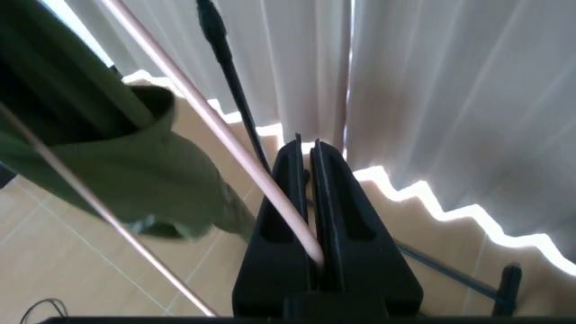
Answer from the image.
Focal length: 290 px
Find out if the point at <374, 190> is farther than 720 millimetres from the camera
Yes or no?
yes
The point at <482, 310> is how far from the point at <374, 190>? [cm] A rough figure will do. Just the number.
47
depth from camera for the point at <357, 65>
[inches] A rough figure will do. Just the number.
26
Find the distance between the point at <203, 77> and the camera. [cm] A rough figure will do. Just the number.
107
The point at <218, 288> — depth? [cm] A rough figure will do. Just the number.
101
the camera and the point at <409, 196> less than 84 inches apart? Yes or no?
yes
